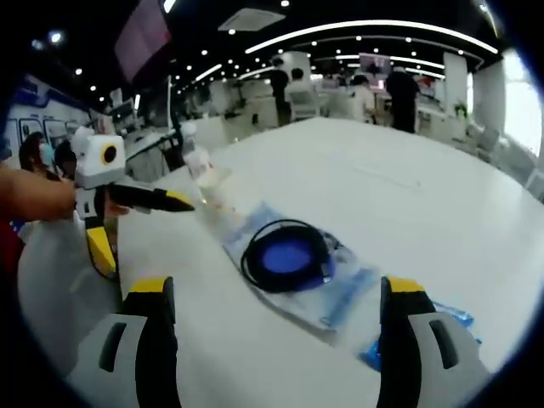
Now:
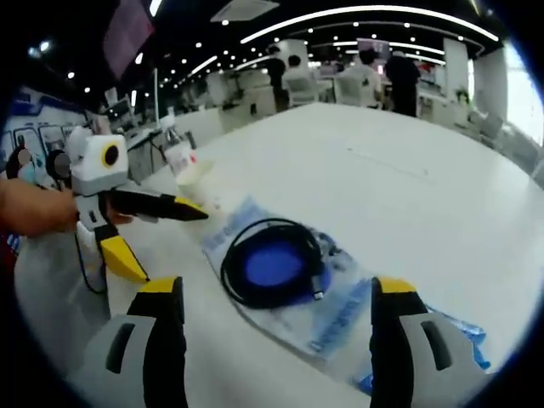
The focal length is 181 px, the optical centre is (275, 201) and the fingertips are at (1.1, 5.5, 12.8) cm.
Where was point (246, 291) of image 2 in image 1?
[265, 278]
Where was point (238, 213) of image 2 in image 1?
[254, 215]
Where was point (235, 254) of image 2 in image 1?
[254, 248]
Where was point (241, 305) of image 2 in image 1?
[261, 290]
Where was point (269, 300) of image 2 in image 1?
[284, 285]
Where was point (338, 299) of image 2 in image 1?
[343, 283]
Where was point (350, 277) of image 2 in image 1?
[351, 267]
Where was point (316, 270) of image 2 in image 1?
[323, 260]
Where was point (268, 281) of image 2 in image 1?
[284, 269]
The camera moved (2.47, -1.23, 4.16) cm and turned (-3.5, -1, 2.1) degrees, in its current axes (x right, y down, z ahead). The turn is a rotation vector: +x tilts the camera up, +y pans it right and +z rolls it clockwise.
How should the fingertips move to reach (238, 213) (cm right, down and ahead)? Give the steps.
Same point in image 1: (254, 215)
Lens distortion: small
With the camera's turn undone = (254, 215) rotated by (3.5, 1, -2.1) degrees = (258, 205)
Shift in x = 258 − 238 = 20 px
Pixels from centre = 258 − 275 = -17 px
Depth = (focal length × move right − pixels from centre × move ahead) / shift = (181 × 2.47 − (-17) × 4.16) / 20 = (447.07 − (-70.72)) / 20 = 517.79 / 20 = 25.9 cm
Right of the camera = (x − centre x) × depth / focal length = (238 − 275) × 25.9 / 181 = -5.3 cm
Down from the camera = (y − centre y) × depth / focal length = (213 − 201) × 25.9 / 181 = 1.7 cm
From the fingertips = (right, down, depth) − fingertips = (-5.3, 1.7, 25.9) − (1.1, 5.5, 12.8) = (-6.4, -3.8, 13.1) cm
Would closing now pinch that exact spot? no
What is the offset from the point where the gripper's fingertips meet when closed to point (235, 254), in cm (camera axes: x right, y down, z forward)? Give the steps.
Same point in image 1: (254, 248)
Lens distortion: small
With the camera's turn undone = (254, 248) rotated by (3.5, 1, -2.1) degrees = (259, 237)
Shift in x = 259 − 235 = 24 px
Pixels from centre = 259 − 275 = -16 px
Depth = (focal length × move right − pixels from centre × move ahead) / shift = (181 × 2.47 − (-16) × 4.16) / 24 = (447.07 − (-66.56)) / 24 = 513.63 / 24 = 21.4 cm
Right of the camera ≈ -4.9 cm
Down from the camera ≈ 6.6 cm
From the fingertips = (right, down, depth) − fingertips = (-4.9, 6.6, 21.4) − (1.1, 5.5, 12.8) = (-6.0, 1.1, 8.6) cm
Would closing now pinch that exact spot? no
